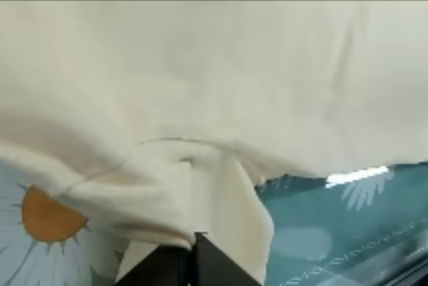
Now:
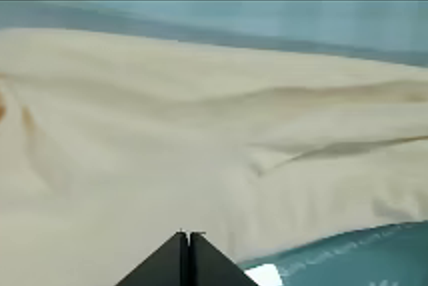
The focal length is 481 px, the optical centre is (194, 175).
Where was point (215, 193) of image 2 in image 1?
out of view
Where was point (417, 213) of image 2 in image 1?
out of view
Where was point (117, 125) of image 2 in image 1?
out of view
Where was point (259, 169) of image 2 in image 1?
out of view
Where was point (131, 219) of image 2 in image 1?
out of view
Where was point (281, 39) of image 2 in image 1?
out of view
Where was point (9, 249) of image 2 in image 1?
out of view
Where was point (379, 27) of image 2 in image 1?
out of view
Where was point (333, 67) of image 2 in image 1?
out of view
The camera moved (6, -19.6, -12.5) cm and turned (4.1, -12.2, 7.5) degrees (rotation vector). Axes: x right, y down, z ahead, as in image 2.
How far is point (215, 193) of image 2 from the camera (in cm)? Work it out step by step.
In image 1: out of view, so can't triangulate
Depth by eye ≈ 34.6 cm
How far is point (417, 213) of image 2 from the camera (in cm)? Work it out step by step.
In image 1: out of view, so can't triangulate
Depth by eye ≈ 50.4 cm
